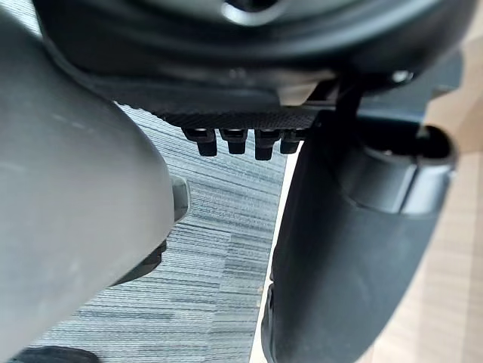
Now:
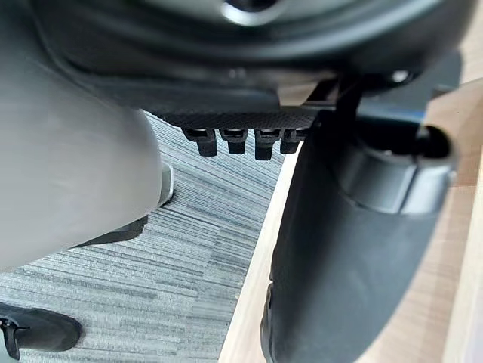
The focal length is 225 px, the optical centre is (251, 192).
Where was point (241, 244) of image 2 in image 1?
[256, 248]
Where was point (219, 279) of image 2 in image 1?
[237, 288]
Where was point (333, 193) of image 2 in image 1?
on the gripper
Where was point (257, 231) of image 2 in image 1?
[271, 231]
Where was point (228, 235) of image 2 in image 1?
[240, 240]
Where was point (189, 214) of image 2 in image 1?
[196, 224]
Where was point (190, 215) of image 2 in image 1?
[197, 225]
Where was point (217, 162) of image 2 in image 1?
[218, 164]
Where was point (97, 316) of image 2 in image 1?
[114, 345]
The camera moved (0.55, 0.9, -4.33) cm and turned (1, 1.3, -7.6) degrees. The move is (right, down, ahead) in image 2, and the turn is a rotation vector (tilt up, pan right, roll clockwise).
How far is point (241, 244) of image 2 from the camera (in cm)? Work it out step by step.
Same point in image 1: (256, 248)
Lens distortion: small
With the camera's turn undone = (256, 248) rotated by (-1, -1.3, 7.6) degrees = (243, 252)
Shift in y = 252 − 244 = 8 px, too small to triangulate
Depth by eye ≈ 62.1 cm
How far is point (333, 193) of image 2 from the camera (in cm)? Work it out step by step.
Same point in image 1: it moves with the camera, so can't triangulate
Depth by eye ≈ 4.6 cm
